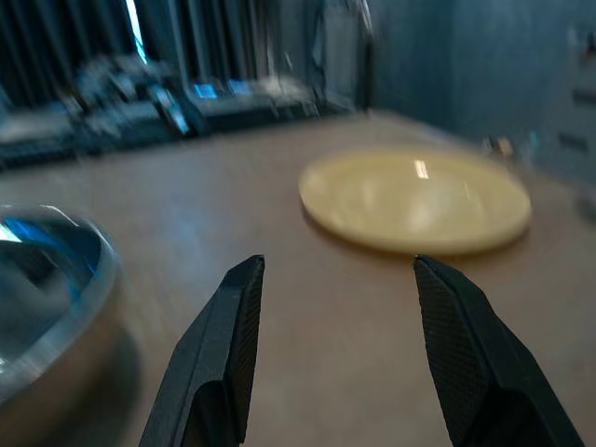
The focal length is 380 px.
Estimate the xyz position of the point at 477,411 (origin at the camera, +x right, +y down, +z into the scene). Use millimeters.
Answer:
(33, 35, 68)

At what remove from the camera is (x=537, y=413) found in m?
0.06

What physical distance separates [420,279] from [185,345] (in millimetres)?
63

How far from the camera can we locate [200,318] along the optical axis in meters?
0.08

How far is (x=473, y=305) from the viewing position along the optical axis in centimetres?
7.9

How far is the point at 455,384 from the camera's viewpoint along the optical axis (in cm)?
7.7

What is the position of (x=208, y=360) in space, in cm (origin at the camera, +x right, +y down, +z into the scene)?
(-1.6, 2.6, 6.7)

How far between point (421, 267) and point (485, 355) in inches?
1.38

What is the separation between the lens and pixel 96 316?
138 millimetres

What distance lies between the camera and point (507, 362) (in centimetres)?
6.8

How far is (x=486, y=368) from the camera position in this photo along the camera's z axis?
0.07 meters

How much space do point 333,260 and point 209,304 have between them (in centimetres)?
19.1

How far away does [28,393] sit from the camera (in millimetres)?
111

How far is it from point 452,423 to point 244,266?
0.06 meters

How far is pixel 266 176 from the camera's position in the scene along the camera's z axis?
16.83 inches

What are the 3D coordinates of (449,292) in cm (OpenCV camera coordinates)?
(3.3, 1.6, 8.3)
